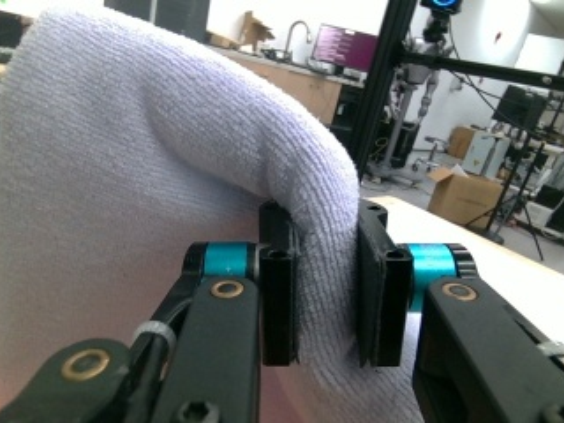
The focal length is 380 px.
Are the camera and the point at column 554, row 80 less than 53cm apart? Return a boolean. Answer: False
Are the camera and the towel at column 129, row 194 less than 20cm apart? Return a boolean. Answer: True
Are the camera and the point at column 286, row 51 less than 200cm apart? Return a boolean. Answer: False
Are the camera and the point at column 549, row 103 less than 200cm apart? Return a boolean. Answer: False
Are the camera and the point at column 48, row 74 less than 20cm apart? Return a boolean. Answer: True
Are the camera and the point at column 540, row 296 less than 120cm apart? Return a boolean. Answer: True
